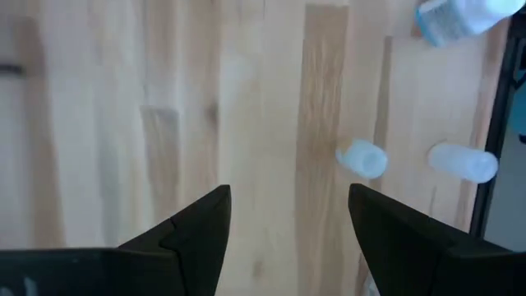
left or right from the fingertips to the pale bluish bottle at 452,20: Right.
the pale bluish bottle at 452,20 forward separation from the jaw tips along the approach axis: 174 mm.
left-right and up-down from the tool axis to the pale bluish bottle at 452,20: Right by 162 mm / up by 86 mm.
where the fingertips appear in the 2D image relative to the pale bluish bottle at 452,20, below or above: Below.
